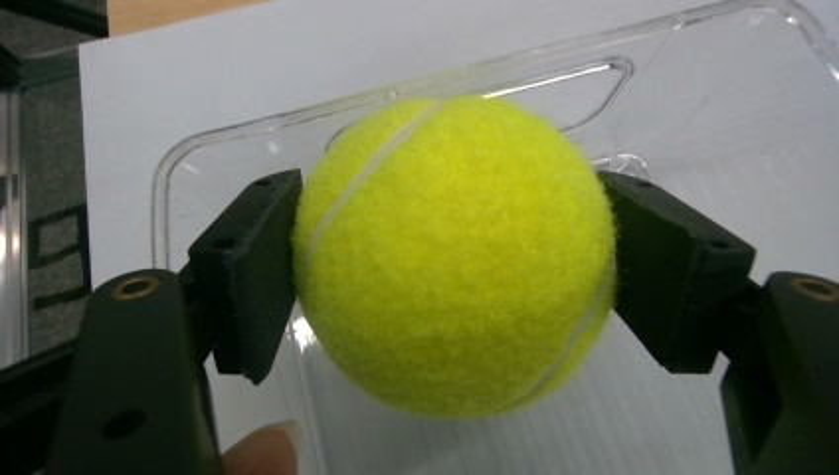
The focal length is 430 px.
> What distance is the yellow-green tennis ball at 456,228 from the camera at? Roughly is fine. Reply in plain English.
The yellow-green tennis ball at 456,228 appears at a camera distance of 8cm.
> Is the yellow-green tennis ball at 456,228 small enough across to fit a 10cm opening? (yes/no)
Yes
